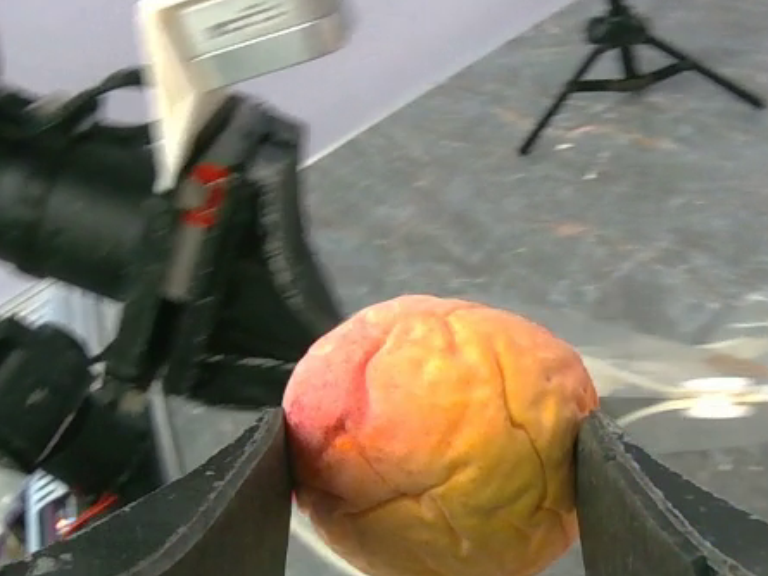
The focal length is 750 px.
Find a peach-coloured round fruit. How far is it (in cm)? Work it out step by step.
Pixel: (440, 394)
Endpoints: (287, 423), (571, 465)
Apparent size = √((571 − 287)² + (465 − 423)²) = 287 px
True size ≈ 5.2 cm
Depth = focal length × true size / apparent size = 750 × 5.2 / 287 = 13.6 cm
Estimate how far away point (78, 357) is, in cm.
48.8
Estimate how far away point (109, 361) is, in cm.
24.6
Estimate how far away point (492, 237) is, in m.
0.575
